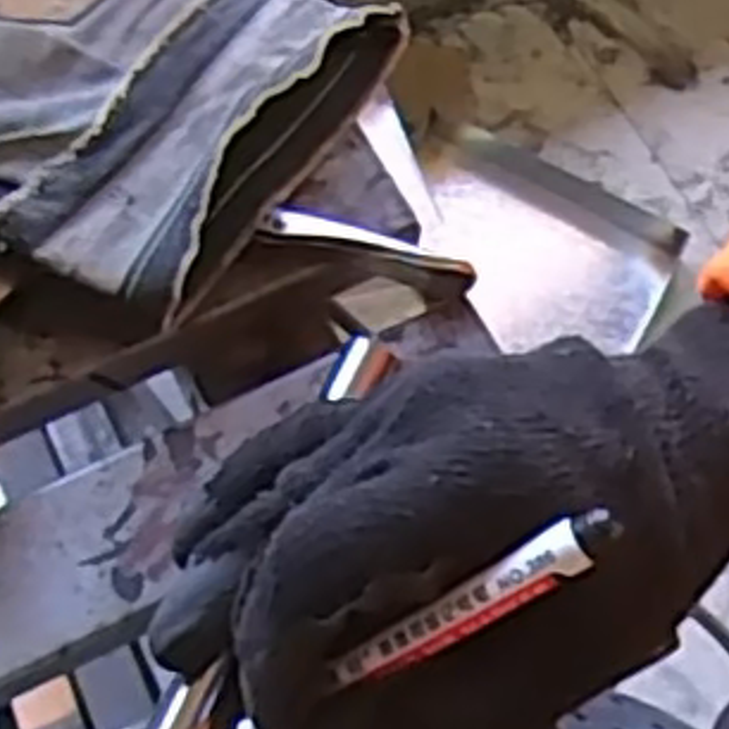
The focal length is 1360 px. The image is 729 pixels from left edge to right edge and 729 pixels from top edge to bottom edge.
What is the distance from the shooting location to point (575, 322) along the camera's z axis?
141.5 centimetres

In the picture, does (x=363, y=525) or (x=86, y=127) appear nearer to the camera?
(x=363, y=525)

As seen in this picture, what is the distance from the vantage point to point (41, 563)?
0.398m

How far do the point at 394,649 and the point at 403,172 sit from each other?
1.109 m

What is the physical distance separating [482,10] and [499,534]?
1313 mm

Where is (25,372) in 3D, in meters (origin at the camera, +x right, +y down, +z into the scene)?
(-0.106, 0.003, 0.420)

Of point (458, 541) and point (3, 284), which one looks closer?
point (458, 541)

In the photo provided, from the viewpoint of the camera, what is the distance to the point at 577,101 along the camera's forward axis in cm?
151.1

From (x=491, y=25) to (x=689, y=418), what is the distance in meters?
1.261

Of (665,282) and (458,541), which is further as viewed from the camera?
(665,282)

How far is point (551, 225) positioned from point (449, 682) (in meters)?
1.150

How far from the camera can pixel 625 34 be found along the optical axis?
155.4cm

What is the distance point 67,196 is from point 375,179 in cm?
10.6

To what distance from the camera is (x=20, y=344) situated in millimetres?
422

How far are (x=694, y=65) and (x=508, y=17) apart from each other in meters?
0.218

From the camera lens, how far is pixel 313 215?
0.432 metres

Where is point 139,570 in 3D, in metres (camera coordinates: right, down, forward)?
(-0.066, 0.060, 0.399)

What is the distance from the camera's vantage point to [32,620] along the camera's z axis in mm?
391

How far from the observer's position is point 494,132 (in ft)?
4.849

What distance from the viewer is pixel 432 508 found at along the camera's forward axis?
31.6 cm

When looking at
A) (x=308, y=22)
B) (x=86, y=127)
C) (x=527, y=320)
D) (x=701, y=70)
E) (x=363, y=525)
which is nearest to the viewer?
(x=363, y=525)

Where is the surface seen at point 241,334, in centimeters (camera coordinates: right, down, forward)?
(-4.1, -1.0, 45.4)

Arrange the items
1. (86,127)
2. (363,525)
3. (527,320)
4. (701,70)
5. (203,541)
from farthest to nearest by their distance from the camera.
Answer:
(701,70) > (527,320) > (86,127) > (203,541) > (363,525)
